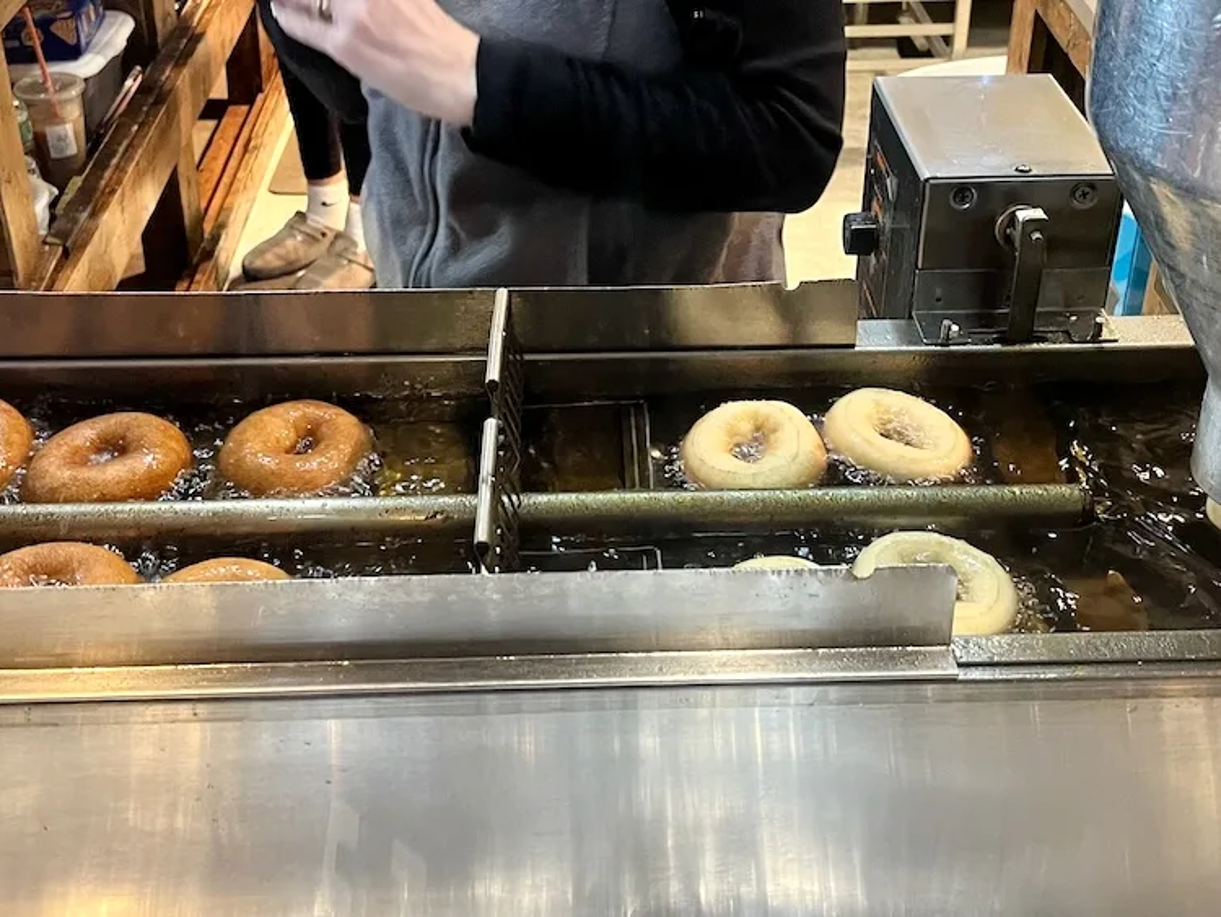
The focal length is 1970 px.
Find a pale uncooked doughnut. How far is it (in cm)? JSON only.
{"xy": [971, 577], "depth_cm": 107.5}
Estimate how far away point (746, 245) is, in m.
1.374
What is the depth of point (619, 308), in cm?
116.5
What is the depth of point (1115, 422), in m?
1.190
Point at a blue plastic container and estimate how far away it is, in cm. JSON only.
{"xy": [1130, 267], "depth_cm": 170.7}
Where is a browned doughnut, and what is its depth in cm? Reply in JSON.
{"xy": [56, 567], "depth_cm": 108.4}
